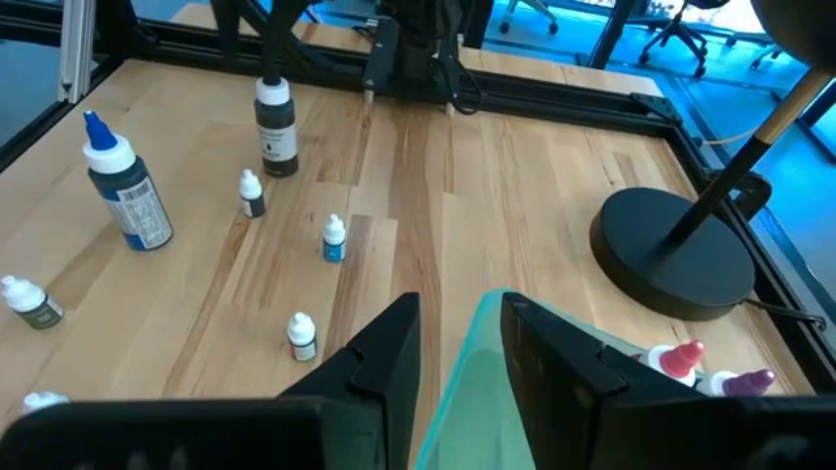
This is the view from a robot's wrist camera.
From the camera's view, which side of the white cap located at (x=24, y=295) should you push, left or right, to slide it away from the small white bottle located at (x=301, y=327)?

Right.

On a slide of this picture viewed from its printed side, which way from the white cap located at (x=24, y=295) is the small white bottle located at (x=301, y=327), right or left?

Right.

